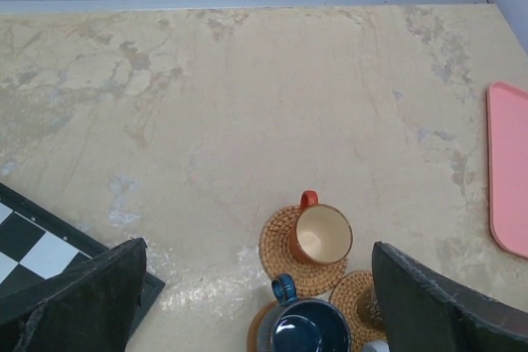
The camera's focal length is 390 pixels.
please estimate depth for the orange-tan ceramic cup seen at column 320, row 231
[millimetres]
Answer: I'd estimate 402 millimetres.
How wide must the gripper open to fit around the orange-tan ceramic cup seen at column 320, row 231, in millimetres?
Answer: My estimate is 65 millimetres.
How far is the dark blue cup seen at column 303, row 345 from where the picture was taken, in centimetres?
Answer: Depth: 39.9 centimetres.
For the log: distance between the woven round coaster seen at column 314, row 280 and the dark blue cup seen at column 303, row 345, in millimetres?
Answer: 71 millimetres
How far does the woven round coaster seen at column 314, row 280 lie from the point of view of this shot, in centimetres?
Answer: Depth: 43.7 centimetres.
